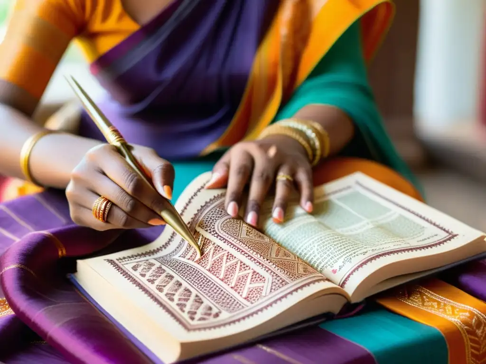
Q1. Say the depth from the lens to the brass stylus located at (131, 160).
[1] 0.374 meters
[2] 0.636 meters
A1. 2

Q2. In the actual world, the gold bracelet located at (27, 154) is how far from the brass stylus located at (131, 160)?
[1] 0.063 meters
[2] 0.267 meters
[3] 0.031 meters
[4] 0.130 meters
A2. 4

